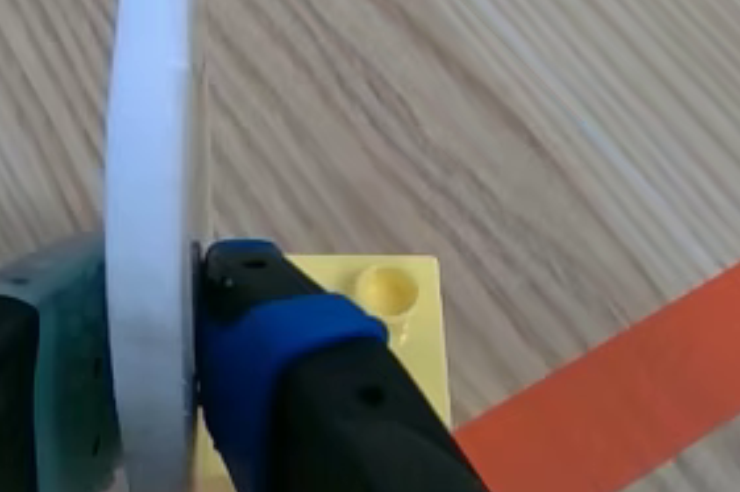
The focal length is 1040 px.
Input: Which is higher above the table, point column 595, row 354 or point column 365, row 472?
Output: point column 365, row 472
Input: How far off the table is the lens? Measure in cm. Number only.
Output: 15.1
